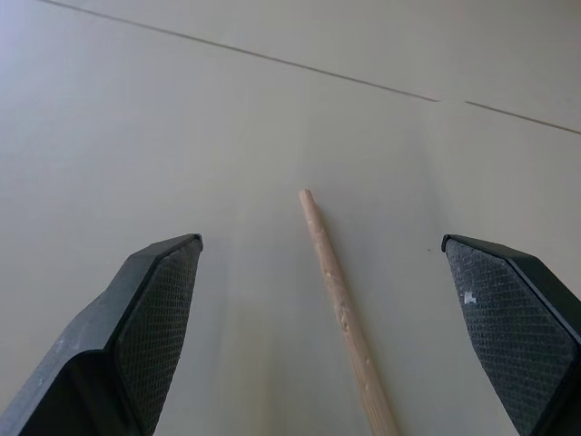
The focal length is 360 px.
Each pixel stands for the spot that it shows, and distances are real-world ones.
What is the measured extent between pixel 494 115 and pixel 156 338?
0.185m

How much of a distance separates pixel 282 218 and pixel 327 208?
1.8 centimetres

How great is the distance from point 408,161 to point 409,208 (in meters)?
0.026

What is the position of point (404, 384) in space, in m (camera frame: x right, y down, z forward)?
(0.034, 0.049, 0.106)

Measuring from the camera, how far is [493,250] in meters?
0.081

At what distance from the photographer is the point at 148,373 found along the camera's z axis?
6.6 centimetres

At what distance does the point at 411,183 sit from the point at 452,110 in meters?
0.057

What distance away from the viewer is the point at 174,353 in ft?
0.255

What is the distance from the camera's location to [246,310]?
11.3cm

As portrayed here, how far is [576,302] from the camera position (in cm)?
6.4

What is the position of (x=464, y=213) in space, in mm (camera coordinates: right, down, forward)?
(71, -3, 144)

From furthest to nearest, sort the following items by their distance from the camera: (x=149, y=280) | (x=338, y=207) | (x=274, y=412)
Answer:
(x=338, y=207) → (x=274, y=412) → (x=149, y=280)

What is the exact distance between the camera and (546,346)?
62 mm

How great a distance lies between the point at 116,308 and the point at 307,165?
0.331 ft

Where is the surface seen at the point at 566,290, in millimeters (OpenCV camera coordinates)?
(52, 13, 66)

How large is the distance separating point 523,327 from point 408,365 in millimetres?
49

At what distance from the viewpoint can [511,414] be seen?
7.1 centimetres

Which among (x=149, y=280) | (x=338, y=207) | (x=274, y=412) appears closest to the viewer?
(x=149, y=280)

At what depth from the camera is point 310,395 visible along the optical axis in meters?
0.104

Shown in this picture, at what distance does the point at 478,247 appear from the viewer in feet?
0.279

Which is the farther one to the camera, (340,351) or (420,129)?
(420,129)

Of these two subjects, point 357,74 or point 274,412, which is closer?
point 274,412

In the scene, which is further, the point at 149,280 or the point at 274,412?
the point at 274,412
